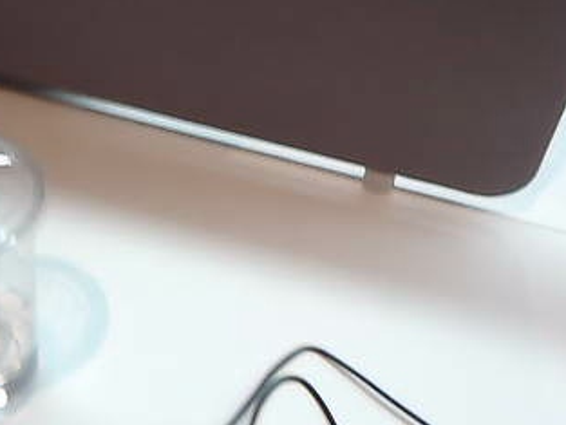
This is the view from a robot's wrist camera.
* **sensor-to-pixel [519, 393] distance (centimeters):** 50
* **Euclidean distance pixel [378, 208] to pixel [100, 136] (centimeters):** 22
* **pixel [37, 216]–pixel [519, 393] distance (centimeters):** 30
